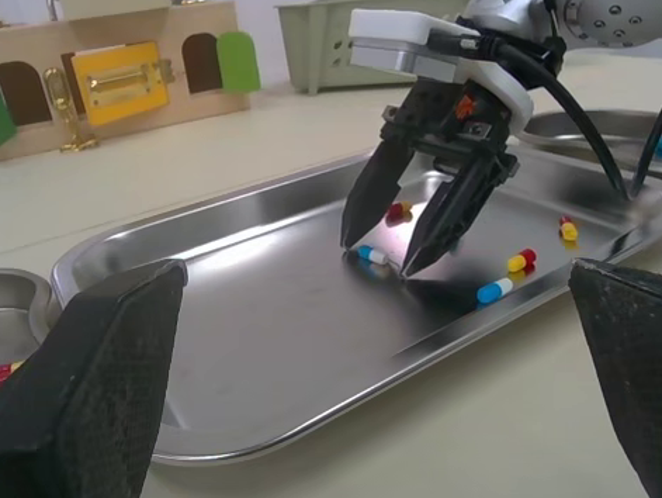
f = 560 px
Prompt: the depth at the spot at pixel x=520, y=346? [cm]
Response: 22.7 centimetres.

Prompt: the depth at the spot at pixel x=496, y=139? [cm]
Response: 27.7 centimetres.

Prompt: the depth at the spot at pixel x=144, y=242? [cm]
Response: 33.7 centimetres.

